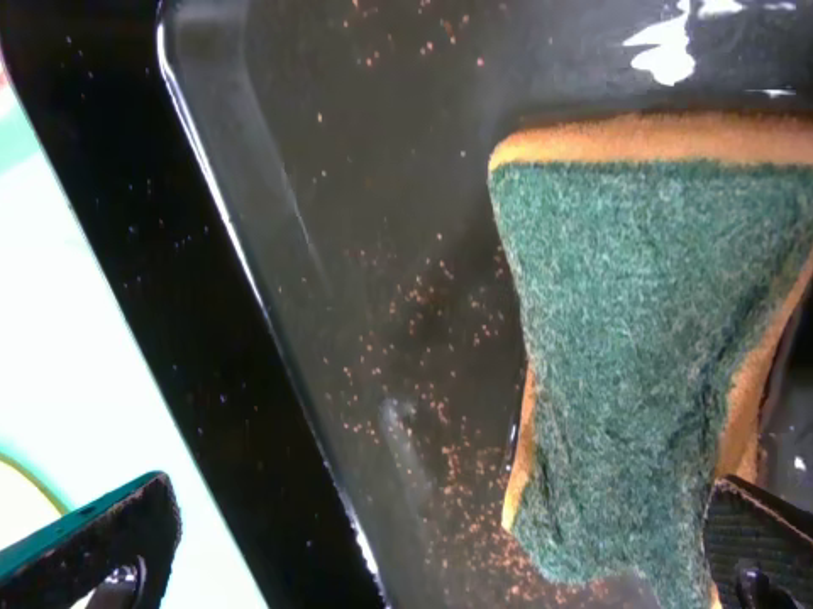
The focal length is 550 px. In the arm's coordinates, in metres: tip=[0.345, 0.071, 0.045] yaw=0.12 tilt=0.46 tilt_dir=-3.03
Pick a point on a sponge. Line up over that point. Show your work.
Sponge: pixel (664, 210)
Where the gripper would land: (512, 394)
Offset right in the picture ~ 0.027 m
Offset up in the picture ~ 0.050 m
Picture right, in the arm's axes = (cos(yaw), sin(yaw)) = (cos(0.12), sin(0.12)) = (0.993, 0.120)
Picture up, in the arm's axes = (-sin(yaw), cos(yaw)) = (-0.120, 0.993)
Move = offset right * picture right + offset up * picture up = 0.027 * (0.993, 0.120) + 0.050 * (-0.120, 0.993) = (0.021, 0.053) m
New position = tip + move = (0.345, 0.071) + (0.021, 0.053) = (0.366, 0.124) m
Length of the move = sqrt(0.021**2 + 0.053**2) = 0.057 m
Lined up before the move (within 0.02 m)? 0.057 >= 0.02, so no
